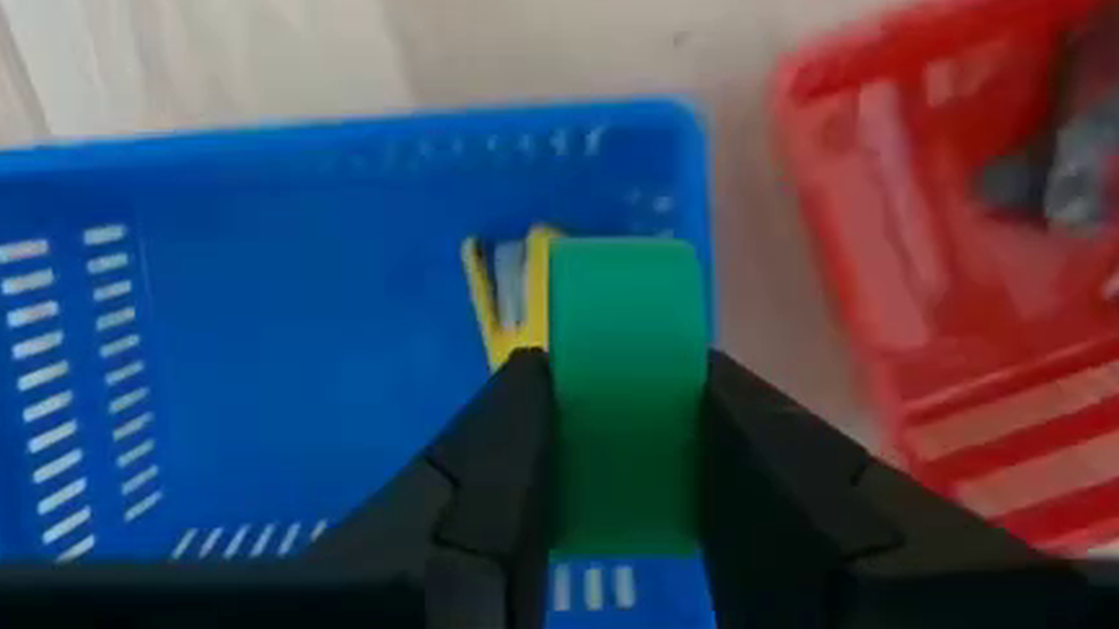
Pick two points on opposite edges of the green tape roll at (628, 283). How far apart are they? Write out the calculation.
True size: about 3.5 cm
Edges: (628, 239), (628, 552)
Size in the image = 552 - 239 = 313 px
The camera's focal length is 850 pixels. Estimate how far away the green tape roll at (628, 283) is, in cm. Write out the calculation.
Depth = focal length * true size / size in the image = 850 * 3.5 / 313 = 9.5 cm
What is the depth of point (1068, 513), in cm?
17.1
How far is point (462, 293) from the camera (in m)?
0.218
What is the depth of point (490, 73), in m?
0.211
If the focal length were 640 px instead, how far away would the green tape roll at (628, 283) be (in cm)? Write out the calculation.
Depth = focal length * true size / size in the image = 640 * 3.5 / 313 = 7.2 cm
